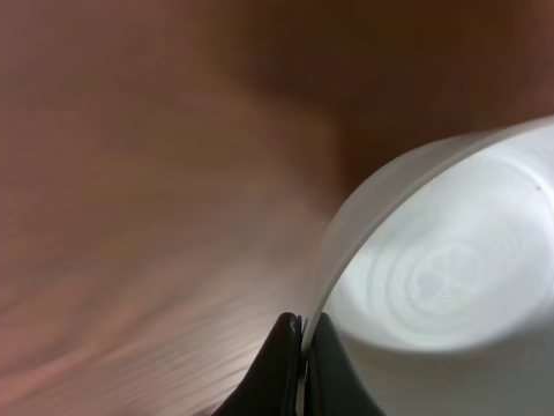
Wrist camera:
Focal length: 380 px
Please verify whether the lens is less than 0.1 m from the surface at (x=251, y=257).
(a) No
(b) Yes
a
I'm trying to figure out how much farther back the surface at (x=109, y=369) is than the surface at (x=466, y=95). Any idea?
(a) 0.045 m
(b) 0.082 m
a
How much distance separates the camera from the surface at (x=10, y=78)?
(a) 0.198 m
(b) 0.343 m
a
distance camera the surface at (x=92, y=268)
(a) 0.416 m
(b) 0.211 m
b
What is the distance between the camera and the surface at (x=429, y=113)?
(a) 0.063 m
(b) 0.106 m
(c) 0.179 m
c
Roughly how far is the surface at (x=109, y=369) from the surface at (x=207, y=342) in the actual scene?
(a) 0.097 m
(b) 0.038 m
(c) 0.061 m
c
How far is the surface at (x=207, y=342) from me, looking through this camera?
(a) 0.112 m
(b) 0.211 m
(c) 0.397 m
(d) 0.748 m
b
